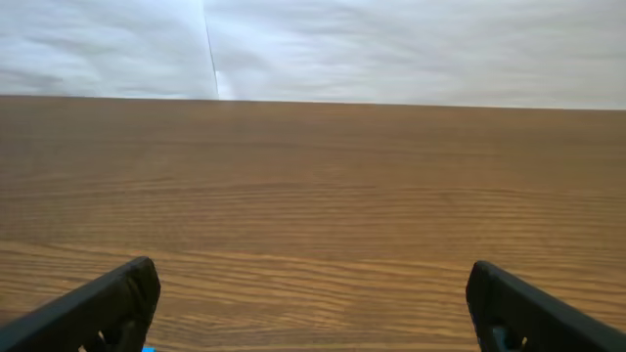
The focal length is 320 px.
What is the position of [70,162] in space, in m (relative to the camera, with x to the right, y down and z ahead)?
(-0.347, -0.024, 0.458)

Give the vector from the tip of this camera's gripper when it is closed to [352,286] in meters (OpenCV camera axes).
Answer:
(0.037, 0.066, 0.189)

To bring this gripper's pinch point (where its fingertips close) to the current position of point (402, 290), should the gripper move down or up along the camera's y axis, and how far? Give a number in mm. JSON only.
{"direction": "down", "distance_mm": 68}

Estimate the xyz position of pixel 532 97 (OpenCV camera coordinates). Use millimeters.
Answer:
(405, -151, 582)

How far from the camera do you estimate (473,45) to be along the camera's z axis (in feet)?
1.773

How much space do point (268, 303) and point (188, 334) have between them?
0.067 m

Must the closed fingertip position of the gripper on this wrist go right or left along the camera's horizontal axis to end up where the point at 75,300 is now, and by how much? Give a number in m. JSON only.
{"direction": "left", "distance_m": 0.053}

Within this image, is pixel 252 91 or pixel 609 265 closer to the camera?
pixel 609 265

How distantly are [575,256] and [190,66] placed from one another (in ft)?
2.098

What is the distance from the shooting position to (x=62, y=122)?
562 millimetres

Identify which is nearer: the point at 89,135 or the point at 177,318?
the point at 177,318

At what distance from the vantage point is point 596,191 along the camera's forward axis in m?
0.395

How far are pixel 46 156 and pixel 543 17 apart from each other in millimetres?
798

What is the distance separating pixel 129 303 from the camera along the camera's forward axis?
3.29 inches

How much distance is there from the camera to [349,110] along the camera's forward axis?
0.590 m

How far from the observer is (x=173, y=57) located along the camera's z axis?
597 mm

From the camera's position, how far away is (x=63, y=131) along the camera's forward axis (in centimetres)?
53.5

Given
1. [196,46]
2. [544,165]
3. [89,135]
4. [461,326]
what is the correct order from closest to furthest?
[461,326]
[544,165]
[89,135]
[196,46]

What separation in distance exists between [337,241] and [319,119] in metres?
0.284

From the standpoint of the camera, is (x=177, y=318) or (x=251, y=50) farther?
(x=251, y=50)

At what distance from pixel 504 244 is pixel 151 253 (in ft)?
1.176

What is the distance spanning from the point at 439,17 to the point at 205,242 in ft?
1.631

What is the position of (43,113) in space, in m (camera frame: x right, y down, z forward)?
(-0.499, -0.122, 0.592)

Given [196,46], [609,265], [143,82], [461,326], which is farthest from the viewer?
[143,82]

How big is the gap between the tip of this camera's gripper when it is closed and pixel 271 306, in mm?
193

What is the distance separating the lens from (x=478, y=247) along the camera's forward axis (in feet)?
1.062

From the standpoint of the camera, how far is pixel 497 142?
49.5cm
